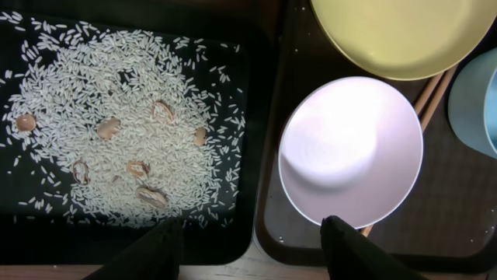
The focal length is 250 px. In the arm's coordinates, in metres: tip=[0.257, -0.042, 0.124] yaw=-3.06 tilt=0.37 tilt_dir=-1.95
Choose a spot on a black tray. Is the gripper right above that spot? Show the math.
Black tray: at (40, 242)
Where the gripper would land: (223, 160)
Gap right in the image ≈ -0.143 m
Gap up in the image ≈ -0.059 m
Image right, in the arm's axes = (cos(yaw), sin(yaw)) = (cos(-3.06), sin(-3.06)) = (-0.997, -0.082)
Image up, in the arm's axes = (-sin(yaw), cos(yaw)) = (0.082, -0.997)
Move = gap right × image right + gap up × image up = -0.143 × (-0.997, -0.082) + (-0.059) × (0.082, -0.997) = (0.138, 0.071) m
Target = tip + move = (0.257, -0.042) + (0.138, 0.071) = (0.395, 0.029) m
Length of the move = √(0.138² + 0.071²) = 0.155 m
Lined up (within 0.02 m)? 0.155 ≥ 0.02, so no
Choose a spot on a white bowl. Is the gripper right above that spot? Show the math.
White bowl: at (351, 152)
Where the gripper would land: (223, 160)
Gap right in the image ≈ 0.121 m
Gap up in the image ≈ 0.004 m
Image right, in the arm's axes = (cos(yaw), sin(yaw)) = (cos(-3.06), sin(-3.06)) = (-0.997, -0.082)
Image up, in the arm's axes = (-sin(yaw), cos(yaw)) = (0.082, -0.997)
Move = gap right × image right + gap up × image up = 0.121 × (-0.997, -0.082) + 0.004 × (0.082, -0.997) = (-0.120, -0.014) m
Target = tip + move = (0.257, -0.042) + (-0.120, -0.014) = (0.137, -0.056) m
Length of the move = √((-0.120)² + (-0.014)²) = 0.121 m
Lined up (within 0.02 m)? 0.121 ≥ 0.02, so no
